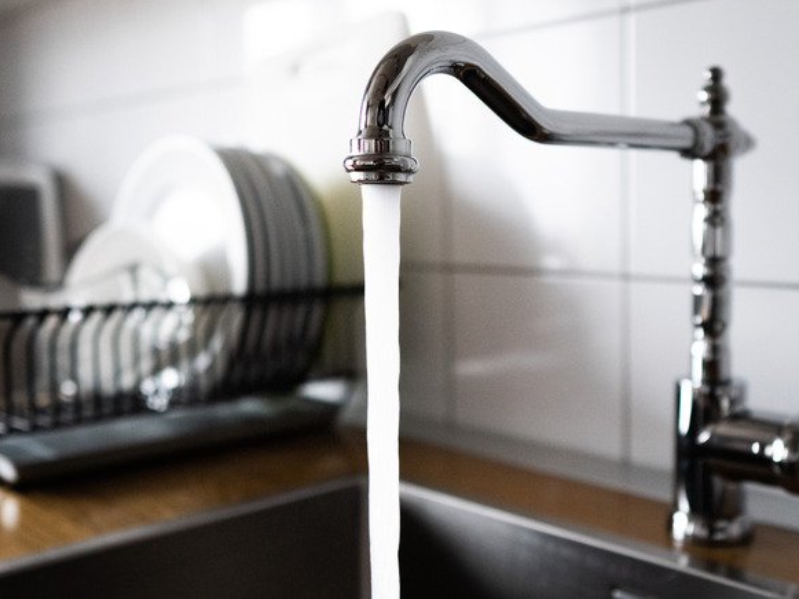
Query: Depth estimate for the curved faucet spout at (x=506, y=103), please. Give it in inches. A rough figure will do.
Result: ~33 inches
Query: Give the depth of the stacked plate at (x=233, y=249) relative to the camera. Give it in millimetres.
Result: ~1181 millimetres
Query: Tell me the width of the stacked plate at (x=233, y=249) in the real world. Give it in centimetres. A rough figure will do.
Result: ~21 centimetres
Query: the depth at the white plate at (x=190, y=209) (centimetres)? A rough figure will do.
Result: ~124 centimetres
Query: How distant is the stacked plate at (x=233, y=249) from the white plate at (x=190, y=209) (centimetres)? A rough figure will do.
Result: ~8 centimetres
